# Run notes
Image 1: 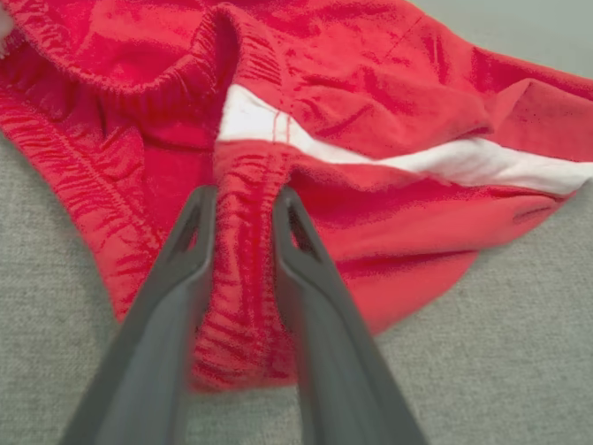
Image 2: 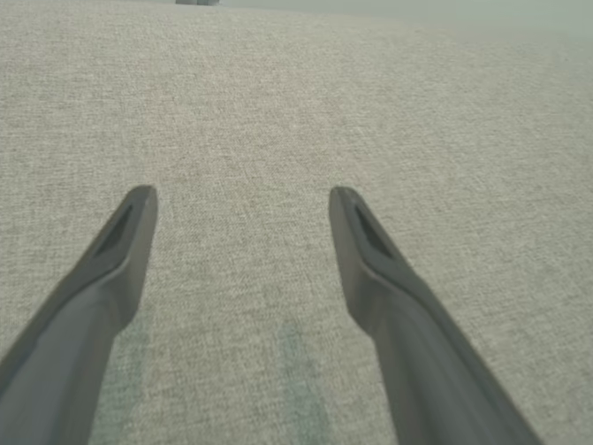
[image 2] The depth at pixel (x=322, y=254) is 0.156 m.
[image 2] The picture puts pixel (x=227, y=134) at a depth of 0.187 m.
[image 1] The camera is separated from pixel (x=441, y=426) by 0.147 m.
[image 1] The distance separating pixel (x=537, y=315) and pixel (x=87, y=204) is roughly 0.174 m.
